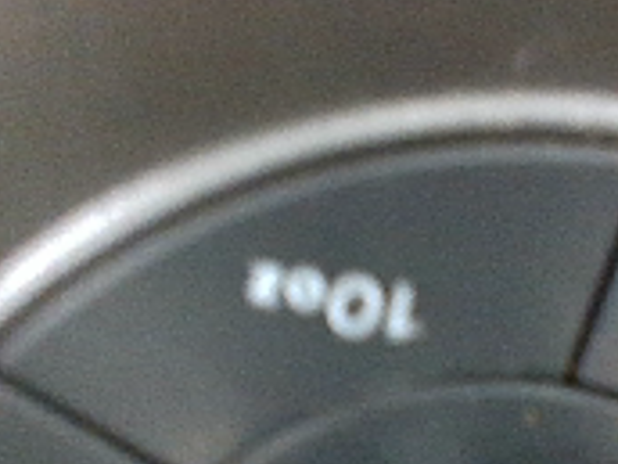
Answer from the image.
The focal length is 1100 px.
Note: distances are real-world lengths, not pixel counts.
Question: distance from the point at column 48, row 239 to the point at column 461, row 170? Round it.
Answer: ~2 centimeters

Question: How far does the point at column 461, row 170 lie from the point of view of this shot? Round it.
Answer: ~5 centimeters

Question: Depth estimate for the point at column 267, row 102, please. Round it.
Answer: ~5 centimeters

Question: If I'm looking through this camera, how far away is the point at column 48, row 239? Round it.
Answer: ~5 centimeters

